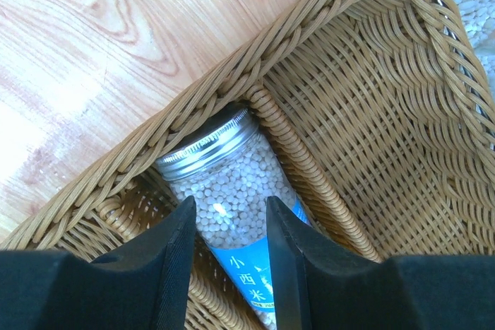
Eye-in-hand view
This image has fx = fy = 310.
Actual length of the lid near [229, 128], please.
5.2 cm
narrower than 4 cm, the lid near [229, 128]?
Yes
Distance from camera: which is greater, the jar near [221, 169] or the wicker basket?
The wicker basket
